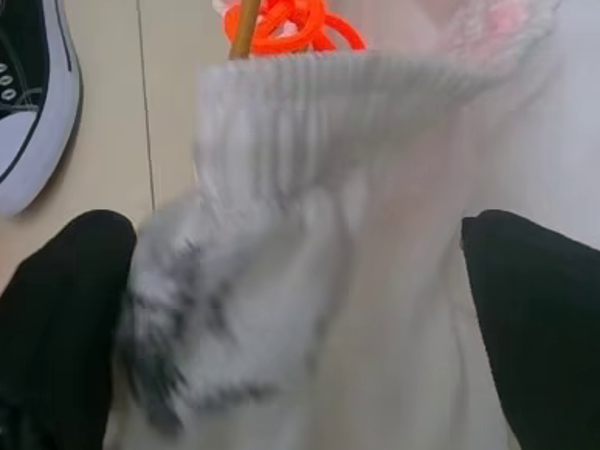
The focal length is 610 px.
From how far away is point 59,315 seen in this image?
0.224ft

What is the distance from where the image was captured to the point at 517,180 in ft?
0.763

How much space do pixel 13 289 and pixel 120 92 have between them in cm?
37.0

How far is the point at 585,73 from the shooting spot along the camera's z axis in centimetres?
22.9

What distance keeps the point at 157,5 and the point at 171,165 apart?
0.136 metres

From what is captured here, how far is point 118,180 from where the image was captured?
1.271ft

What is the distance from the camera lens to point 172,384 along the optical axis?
73mm

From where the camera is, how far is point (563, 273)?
0.079 m

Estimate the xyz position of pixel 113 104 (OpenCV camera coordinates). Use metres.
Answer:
(-0.130, -0.084, 0.413)

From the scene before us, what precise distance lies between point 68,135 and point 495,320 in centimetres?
40.0

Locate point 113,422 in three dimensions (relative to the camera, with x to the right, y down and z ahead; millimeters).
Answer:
(-22, 23, 71)

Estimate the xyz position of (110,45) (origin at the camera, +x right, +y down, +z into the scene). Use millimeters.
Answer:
(-141, -134, 437)

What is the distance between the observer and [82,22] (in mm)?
471

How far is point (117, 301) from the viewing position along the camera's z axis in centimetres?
7.4

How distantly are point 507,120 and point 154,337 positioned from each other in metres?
0.198

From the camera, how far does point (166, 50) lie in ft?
1.309
